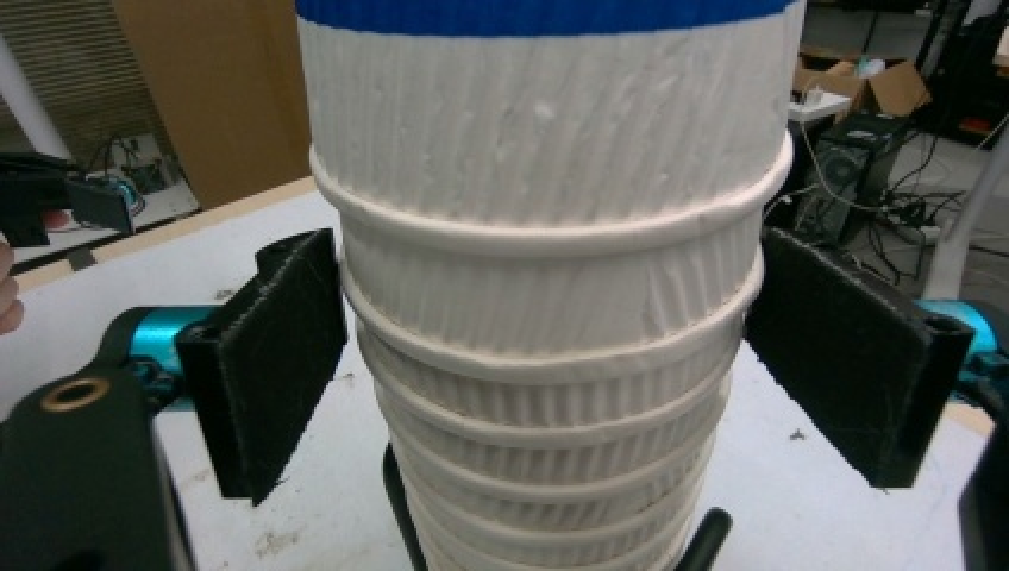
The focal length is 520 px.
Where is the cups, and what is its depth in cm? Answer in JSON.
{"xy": [541, 310], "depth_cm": 6.0}
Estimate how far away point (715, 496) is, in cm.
27.1
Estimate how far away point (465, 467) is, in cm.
8.0
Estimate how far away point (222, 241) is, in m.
0.512
